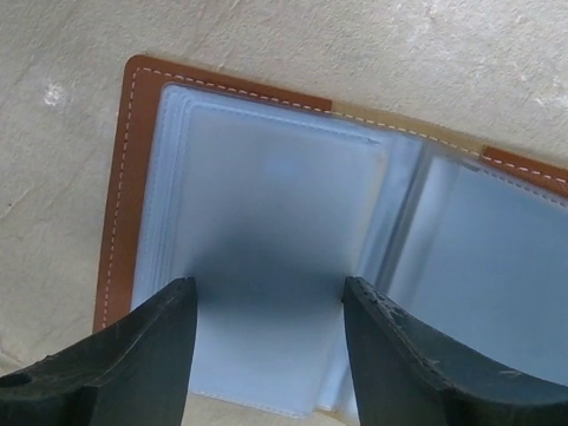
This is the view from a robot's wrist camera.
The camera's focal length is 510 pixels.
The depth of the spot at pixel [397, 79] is 13.9 cm.
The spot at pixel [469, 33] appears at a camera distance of 13.3 cm.
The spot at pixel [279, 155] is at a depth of 13.7 cm.
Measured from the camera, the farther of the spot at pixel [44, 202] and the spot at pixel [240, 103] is the spot at pixel [44, 202].
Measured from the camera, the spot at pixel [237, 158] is 13.9 cm away.
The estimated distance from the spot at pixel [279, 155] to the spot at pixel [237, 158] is 1.1 cm.
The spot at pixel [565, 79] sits 13.6 cm from the camera.
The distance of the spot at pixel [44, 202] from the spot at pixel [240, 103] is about 7.2 cm.
